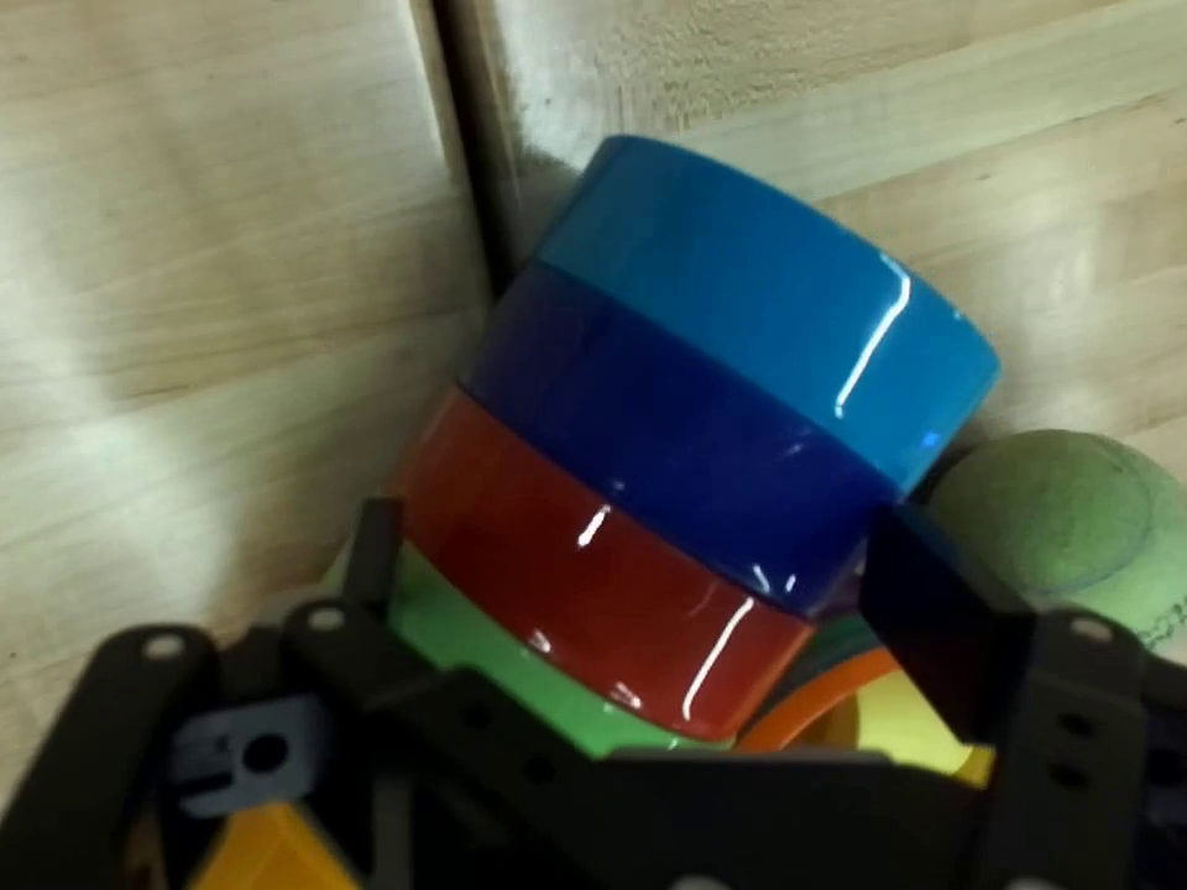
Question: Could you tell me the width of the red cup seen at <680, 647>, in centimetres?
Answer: About 2.7 cm, judging by the image.

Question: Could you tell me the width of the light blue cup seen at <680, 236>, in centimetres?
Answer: About 2.9 cm, judging by the image.

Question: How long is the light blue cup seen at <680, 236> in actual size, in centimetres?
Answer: That's around 8.1 cm.

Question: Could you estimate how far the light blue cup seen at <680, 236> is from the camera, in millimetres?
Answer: I'd say 146 mm.

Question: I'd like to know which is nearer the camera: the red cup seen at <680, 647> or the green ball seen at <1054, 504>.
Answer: The closer one is the red cup.

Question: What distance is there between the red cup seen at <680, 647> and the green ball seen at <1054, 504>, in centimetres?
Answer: Somewhere around 13.9 cm.

